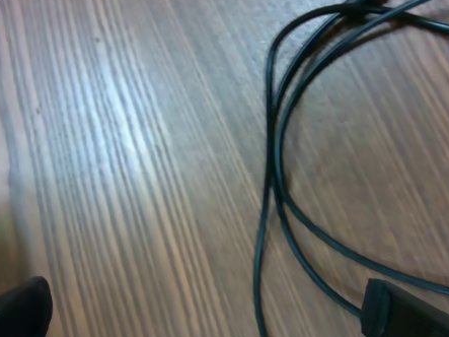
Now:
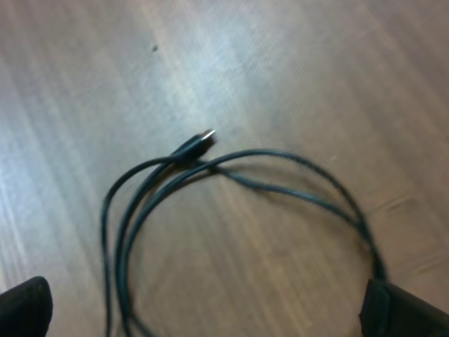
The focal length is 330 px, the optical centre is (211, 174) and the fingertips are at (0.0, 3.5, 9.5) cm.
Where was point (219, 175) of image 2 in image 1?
[408, 27]
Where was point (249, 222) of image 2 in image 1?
out of view
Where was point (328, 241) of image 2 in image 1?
out of view
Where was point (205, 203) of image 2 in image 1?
[385, 66]
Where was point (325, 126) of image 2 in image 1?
out of view
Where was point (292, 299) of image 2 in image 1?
out of view
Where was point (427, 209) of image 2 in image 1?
out of view
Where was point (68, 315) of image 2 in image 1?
[216, 197]
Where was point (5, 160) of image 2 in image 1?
[143, 37]
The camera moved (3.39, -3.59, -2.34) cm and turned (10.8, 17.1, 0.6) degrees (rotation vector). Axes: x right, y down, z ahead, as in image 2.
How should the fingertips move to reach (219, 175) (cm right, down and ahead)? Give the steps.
In image 1: (408, 27)
Lens distortion: small
With the camera's turn undone = (408, 27) rotated by (-10.8, -17.1, -0.6) degrees = (283, 107)
Disparity in y = 107 − 175 = -68 px
Pixels from centre = 107 − 174 = -67 px
Depth = (focal length × move down − pixels from centre × move ahead) / disparity = (330 × (-3.59) − (-67) × (-2.34)) / (-68) = (-1184.7 − 156.78) / (-68) = -1341.48 / (-68) = 19.7 cm
Right of the camera = (x − centre x) × depth / focal length = (219 − 211) × 19.7 / 330 = 0.5 cm
Down from the camera = (y − centre y) × depth / focal length = (175 − 174) × 19.7 / 330 = 0.1 cm
Offset = (right, down, depth) − fingertips = (0.5, 0.1, 19.7) − (0.0, 3.5, 9.5) = (0.5, -3.4, 10.2) cm
Would closing now pinch that exact spot? no
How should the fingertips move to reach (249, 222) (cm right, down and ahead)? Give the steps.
In image 1: out of view, so can't triangulate
Estimated depth ≈ 18.8 cm
Right of the camera = (x − centre x) × depth / focal length = (249 − 211) × 18.8 / 330 = 2.2 cm
Down from the camera = (y − centre y) × depth / focal length = (222 − 174) × 18.8 / 330 = 2.7 cm
Offset = (right, down, depth) − fingertips = (2.2, 2.7, 18.8) − (0.0, 3.5, 9.5) = (2.2, -0.8, 9.3) cm
Would closing now pinch that exact spot? no
